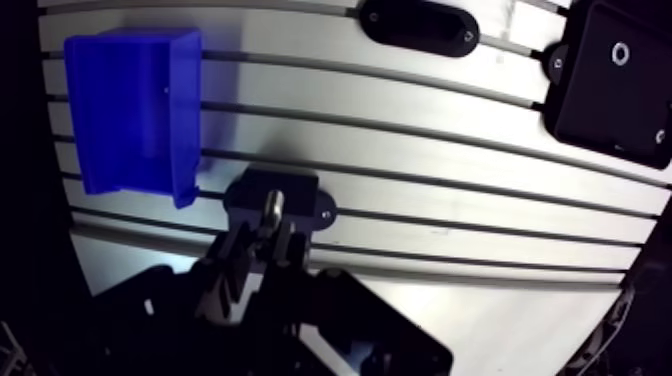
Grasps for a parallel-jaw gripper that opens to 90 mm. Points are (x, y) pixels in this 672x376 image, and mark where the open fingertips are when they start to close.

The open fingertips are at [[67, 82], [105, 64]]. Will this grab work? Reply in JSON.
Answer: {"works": false, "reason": "off_balance"}

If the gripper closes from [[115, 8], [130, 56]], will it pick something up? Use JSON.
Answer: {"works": true}

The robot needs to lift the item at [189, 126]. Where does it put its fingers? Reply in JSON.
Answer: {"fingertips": [[157, 133], [214, 128]]}

